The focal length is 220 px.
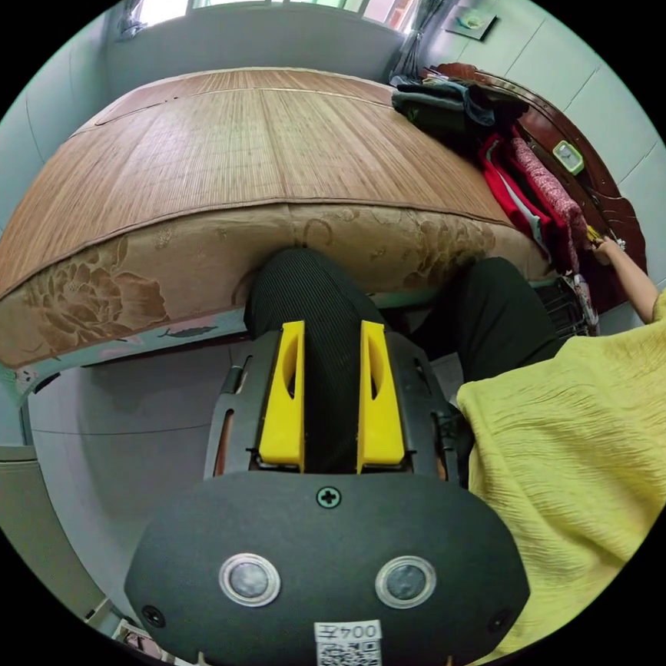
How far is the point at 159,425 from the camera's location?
629 millimetres

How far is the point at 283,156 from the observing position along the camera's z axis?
0.335 m

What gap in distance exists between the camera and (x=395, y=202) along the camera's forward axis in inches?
14.12

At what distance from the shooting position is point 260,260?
0.314 metres

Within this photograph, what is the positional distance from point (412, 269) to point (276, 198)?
11.35 inches

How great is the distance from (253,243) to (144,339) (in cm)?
31.5

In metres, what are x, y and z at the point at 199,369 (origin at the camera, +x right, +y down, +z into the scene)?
(-0.509, 0.142, 0.732)

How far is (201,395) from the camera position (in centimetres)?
70.8

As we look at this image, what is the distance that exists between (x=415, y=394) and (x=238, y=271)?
0.319m

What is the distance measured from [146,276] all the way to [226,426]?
0.322 metres

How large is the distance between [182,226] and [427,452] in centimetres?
36.1

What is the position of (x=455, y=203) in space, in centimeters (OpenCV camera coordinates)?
(30.1, -31.4, 42.6)

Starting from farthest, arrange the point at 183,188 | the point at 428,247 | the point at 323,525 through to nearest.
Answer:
the point at 428,247
the point at 183,188
the point at 323,525

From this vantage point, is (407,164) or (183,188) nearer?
(183,188)

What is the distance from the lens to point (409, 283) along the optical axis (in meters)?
0.451

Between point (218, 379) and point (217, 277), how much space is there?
55.9 cm

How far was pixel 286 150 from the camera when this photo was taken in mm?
345

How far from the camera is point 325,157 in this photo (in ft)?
1.200

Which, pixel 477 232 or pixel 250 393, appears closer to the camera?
pixel 250 393

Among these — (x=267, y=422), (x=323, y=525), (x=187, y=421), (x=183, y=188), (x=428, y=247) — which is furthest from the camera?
(x=187, y=421)

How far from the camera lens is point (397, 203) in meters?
0.359

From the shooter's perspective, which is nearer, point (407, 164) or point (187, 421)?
point (407, 164)

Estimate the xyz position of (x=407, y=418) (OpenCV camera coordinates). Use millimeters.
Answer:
(28, 31, 74)
